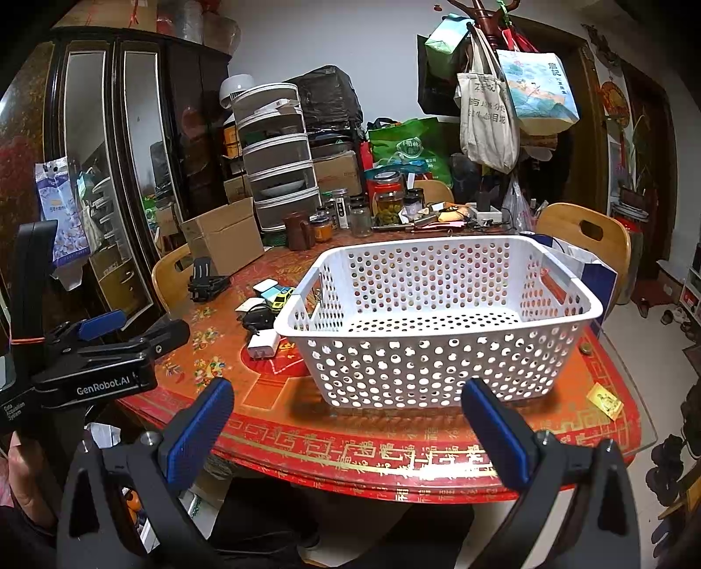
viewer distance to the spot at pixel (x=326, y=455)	24.9 cm
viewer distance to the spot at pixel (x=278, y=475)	23.4 cm
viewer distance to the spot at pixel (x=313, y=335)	22.5 cm
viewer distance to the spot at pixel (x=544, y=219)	71.7 cm
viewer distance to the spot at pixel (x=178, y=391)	36.8 cm
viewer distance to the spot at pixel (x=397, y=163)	125.3 cm
